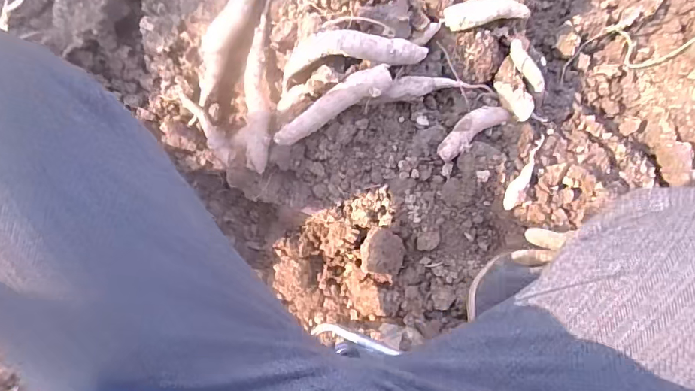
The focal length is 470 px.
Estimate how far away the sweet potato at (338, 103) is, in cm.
65.6
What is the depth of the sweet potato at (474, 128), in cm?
70.9
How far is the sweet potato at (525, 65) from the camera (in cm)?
73.7
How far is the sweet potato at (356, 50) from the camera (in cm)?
66.6
